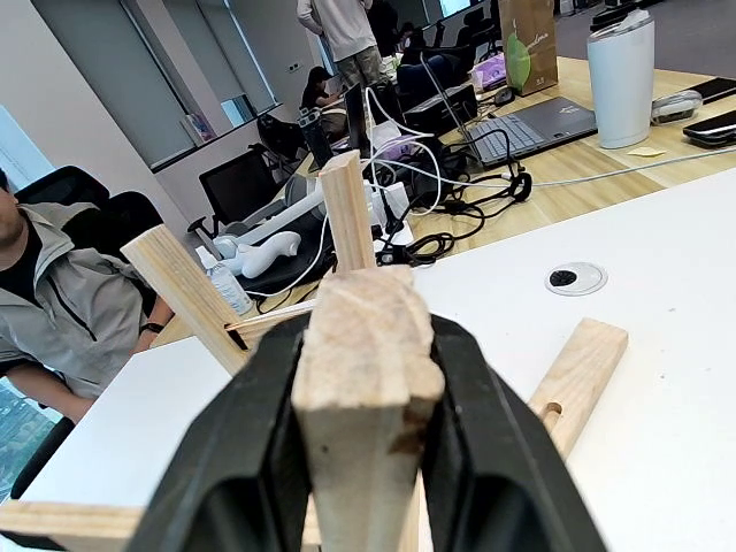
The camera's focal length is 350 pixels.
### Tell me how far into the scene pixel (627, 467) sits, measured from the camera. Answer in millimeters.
226

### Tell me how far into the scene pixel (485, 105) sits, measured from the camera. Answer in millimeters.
1190

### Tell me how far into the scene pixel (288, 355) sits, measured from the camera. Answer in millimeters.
69

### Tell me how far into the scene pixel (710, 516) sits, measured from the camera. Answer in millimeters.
190

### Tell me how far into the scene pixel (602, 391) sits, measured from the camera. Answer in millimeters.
266

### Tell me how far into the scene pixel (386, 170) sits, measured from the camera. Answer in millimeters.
671

